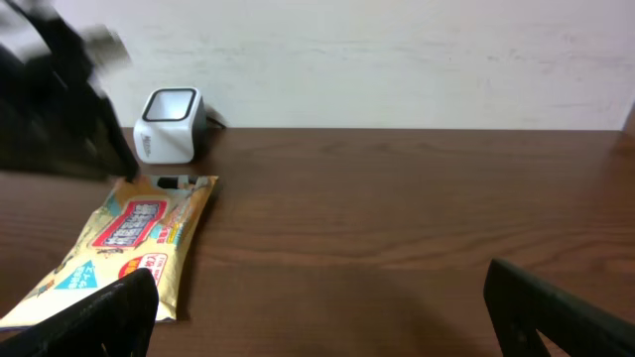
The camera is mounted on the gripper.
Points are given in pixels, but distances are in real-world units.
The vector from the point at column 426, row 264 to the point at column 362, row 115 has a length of 34.2 cm.
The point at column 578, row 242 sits 33.4 cm from the camera.
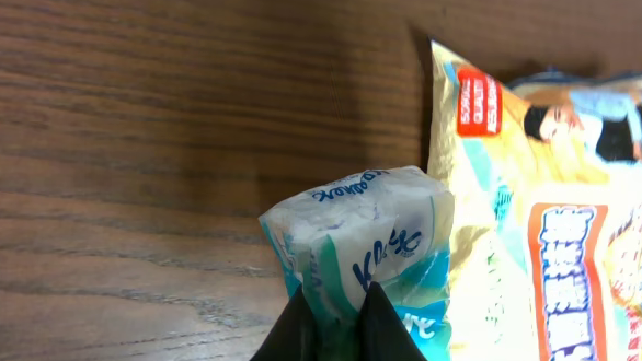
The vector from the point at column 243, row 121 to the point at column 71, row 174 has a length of 6.5 cm.
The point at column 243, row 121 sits 14.9 cm from the camera.
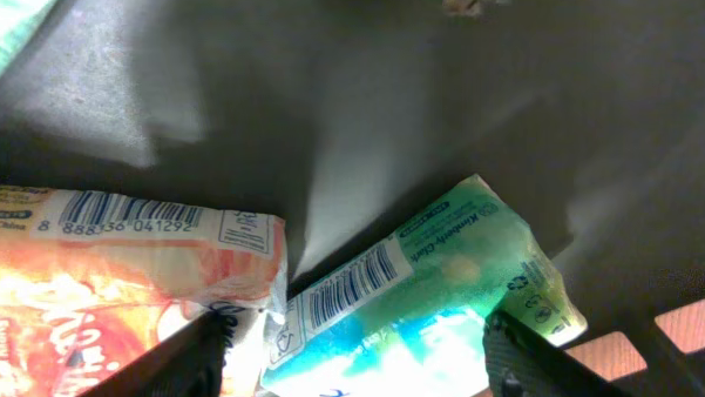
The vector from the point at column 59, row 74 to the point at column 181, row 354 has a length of 5.8 cm.
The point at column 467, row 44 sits 8.0 cm from the camera.
